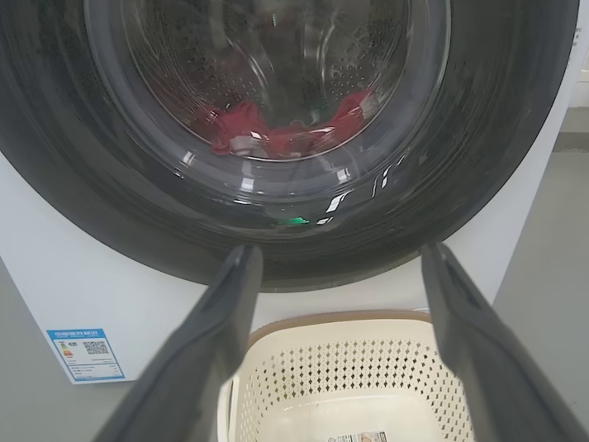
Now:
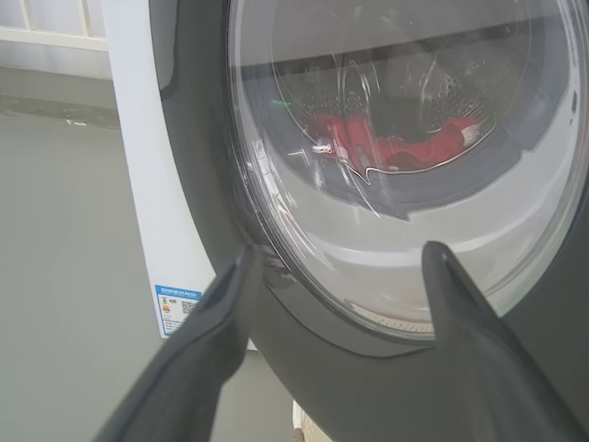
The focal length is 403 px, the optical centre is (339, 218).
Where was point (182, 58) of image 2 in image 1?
[0, 84]
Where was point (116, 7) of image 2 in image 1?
out of view
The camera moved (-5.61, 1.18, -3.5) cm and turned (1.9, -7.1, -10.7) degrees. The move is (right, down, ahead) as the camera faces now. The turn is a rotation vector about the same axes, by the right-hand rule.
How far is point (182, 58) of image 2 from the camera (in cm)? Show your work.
In image 1: (0, 84)
Lens distortion: too large to triangulate
Depth by eye ≈ 37.0 cm
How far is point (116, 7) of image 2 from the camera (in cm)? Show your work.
In image 1: out of view, so can't triangulate
Depth by eye ≈ 37.9 cm
